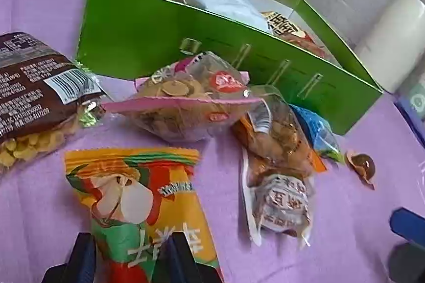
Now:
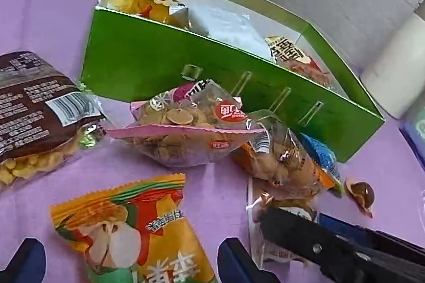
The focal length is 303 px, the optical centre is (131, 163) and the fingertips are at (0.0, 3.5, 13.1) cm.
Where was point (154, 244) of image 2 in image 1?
[164, 208]
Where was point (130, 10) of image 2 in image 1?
out of view
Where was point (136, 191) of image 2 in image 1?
[148, 157]
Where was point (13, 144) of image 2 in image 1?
[13, 124]
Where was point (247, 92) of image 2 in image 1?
[246, 65]
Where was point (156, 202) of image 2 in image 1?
[169, 170]
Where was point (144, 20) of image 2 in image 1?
out of view
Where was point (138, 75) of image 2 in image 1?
[137, 51]
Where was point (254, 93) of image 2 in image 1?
[253, 66]
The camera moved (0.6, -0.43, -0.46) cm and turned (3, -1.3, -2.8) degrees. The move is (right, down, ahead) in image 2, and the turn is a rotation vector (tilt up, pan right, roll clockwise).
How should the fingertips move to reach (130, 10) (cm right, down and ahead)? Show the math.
Match in image 1: out of view, so can't triangulate
Depth by eye ≈ 28.3 cm
Right of the camera ≈ -0.1 cm
Down from the camera ≈ -15.8 cm
Offset = (right, down, depth) - fingertips = (-0.1, -15.8, 28.3) - (0.0, 3.5, 13.1) = (-0.1, -19.3, 15.2) cm
Between the fingers? no
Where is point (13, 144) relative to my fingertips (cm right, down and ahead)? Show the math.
Match in image 1: (13, 124)
Lens distortion: small
Corrected for the turn = (13, 124) rotated by (-3, 1.3, 2.8) degrees = (23, 135)
Parallax in x = 23 - 13 = 10 px
Pixels from centre = 23 - 131 = -108 px
Depth = (focal length · move right - pixels from centre · move ahead) / parallax = (303 · 0.6 - (-108) · (-0.46)) / 10 = (181.8 - 49.68) / 10 = 132.12 / 10 = 13.2 cm
Right of the camera ≈ -5.4 cm
Down from the camera ≈ -0.9 cm
Offset = (right, down, depth) - fingertips = (-5.4, -0.9, 13.2) - (0.0, 3.5, 13.1) = (-5.4, -4.4, 0.1) cm
Between the fingers? no
